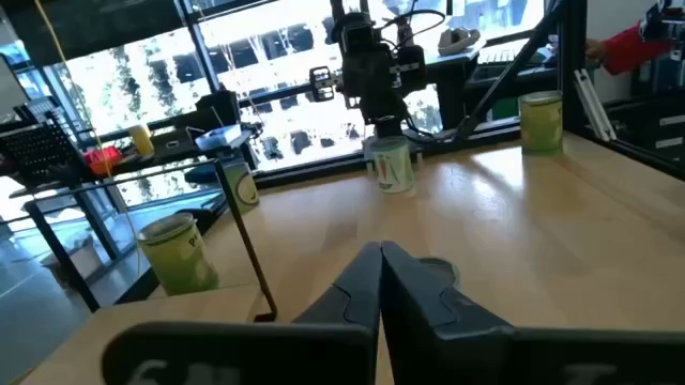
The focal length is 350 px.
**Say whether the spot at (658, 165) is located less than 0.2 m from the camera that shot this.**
no

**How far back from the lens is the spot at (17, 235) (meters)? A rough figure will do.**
3.5

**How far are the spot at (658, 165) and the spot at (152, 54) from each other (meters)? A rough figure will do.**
3.5

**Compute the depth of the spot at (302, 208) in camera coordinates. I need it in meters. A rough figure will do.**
0.6

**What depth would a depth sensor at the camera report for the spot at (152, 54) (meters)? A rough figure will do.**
3.0

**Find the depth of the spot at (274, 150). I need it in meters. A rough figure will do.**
3.4

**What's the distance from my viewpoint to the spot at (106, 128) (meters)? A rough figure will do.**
3.2

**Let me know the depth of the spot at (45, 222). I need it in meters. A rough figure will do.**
0.3

